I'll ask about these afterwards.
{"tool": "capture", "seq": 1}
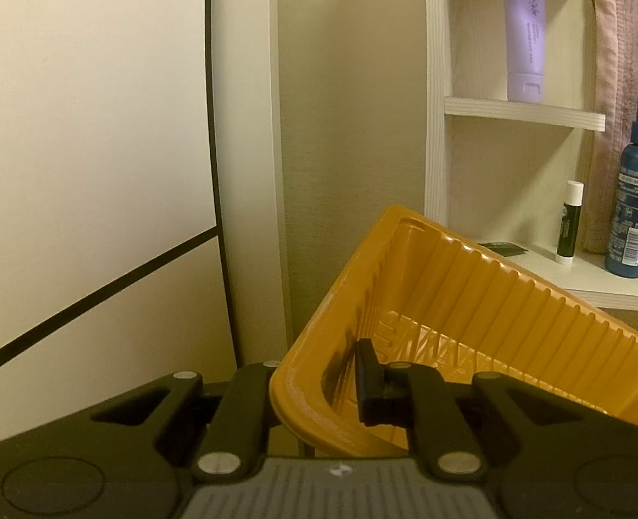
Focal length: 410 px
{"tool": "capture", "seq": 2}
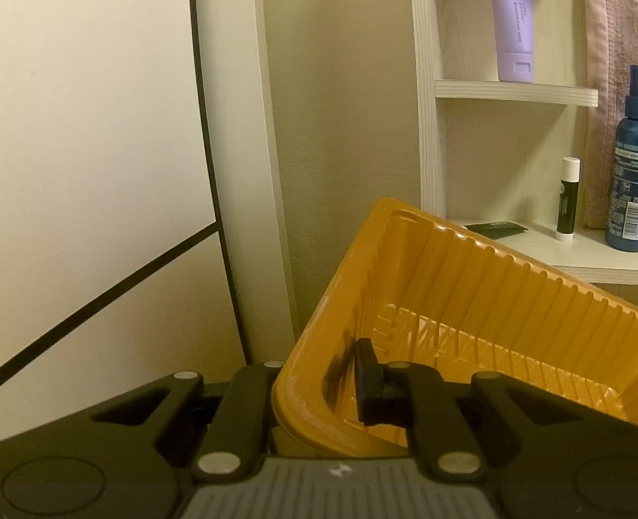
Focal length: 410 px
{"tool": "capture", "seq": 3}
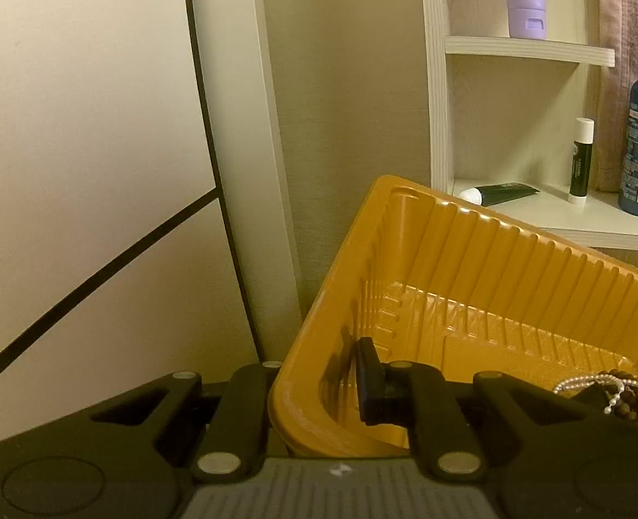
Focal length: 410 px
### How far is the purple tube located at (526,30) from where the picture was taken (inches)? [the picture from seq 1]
9.2 in

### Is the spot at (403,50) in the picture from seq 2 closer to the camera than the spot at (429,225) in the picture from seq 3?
no

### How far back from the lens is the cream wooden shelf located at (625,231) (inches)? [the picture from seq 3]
9.4 in

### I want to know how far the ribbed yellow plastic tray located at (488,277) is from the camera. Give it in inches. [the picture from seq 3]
9.8 in

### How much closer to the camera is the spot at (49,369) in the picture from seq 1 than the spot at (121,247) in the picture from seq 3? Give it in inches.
2.0 in

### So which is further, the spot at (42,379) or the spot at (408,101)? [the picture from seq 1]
the spot at (408,101)

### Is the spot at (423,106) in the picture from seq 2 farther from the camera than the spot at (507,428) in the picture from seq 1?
yes

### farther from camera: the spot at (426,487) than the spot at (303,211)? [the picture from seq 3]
no

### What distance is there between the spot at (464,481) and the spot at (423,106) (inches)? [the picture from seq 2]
9.7 in

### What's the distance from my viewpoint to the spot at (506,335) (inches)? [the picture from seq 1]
9.8 in

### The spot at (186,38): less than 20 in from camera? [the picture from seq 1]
yes

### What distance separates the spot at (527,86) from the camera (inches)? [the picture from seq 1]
9.9 in

